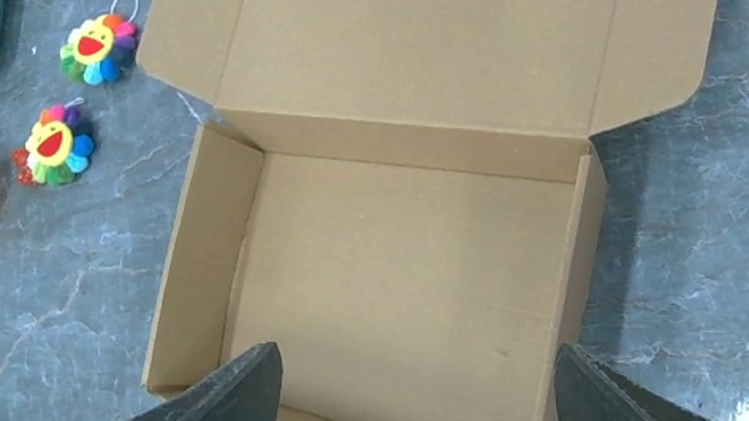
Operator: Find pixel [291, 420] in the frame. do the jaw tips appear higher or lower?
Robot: higher
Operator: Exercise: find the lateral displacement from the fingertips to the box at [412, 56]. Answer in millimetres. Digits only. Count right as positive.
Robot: -3
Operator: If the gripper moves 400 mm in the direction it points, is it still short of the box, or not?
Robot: nope
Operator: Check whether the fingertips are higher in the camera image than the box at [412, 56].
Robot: nope
